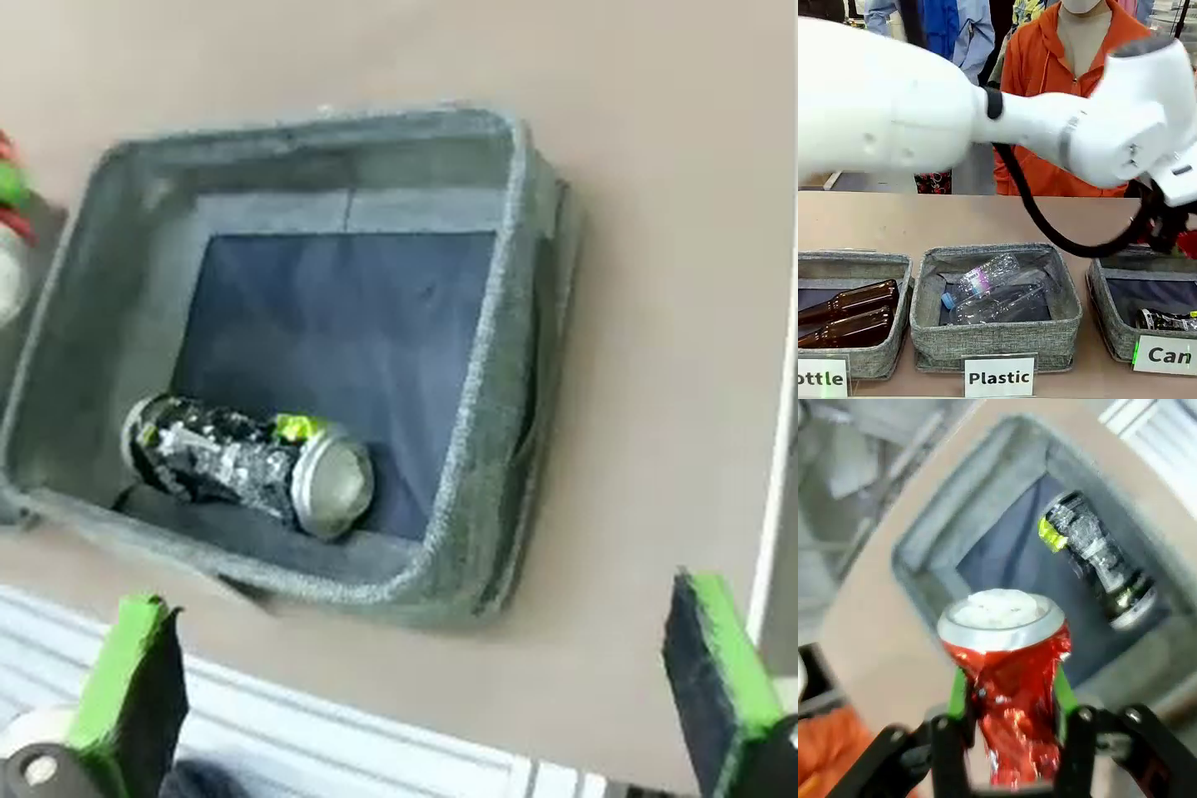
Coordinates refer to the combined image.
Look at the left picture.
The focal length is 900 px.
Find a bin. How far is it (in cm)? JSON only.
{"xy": [484, 424], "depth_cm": 36.5}
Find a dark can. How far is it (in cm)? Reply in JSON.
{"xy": [244, 454], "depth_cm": 43.9}
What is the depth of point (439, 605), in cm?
37.0
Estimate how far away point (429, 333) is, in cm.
45.9
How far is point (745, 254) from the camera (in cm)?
39.6
